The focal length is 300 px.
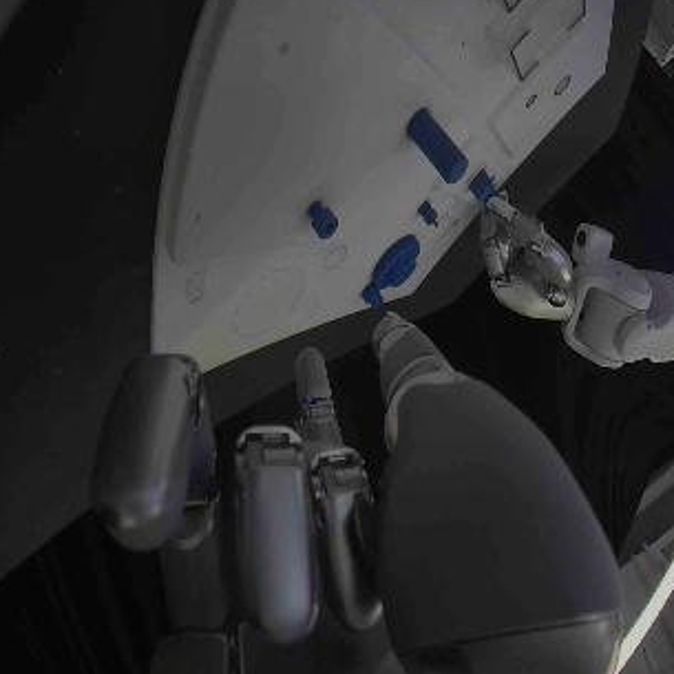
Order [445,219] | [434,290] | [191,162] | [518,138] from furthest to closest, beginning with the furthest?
[434,290] → [445,219] → [518,138] → [191,162]

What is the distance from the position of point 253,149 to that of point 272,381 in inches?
10.96

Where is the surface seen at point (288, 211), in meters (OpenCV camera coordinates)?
(-0.027, -0.054, 0.158)

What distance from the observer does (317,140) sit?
0.134 metres

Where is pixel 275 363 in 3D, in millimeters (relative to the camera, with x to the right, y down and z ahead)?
(-71, 23, 339)

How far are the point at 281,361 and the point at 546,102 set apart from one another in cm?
36.7

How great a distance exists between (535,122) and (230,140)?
1.038 ft

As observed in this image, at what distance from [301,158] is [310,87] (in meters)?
0.030

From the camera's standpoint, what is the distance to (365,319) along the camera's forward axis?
17.45 inches

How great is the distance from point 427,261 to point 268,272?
273mm

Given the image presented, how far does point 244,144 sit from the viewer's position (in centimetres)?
11.3

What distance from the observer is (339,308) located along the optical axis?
13.21 inches

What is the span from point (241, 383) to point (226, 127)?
24.5 centimetres

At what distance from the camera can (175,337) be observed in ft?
0.606

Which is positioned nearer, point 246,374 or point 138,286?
point 138,286

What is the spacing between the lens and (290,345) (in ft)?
1.091

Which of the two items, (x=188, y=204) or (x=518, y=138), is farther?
(x=518, y=138)

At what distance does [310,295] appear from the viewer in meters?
0.271

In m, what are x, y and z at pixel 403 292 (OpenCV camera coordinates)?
(0.101, -0.056, 0.455)

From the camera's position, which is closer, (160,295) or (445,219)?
(160,295)

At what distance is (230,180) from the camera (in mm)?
121

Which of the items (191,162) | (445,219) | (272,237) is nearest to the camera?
(191,162)

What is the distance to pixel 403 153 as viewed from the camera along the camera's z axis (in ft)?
0.580
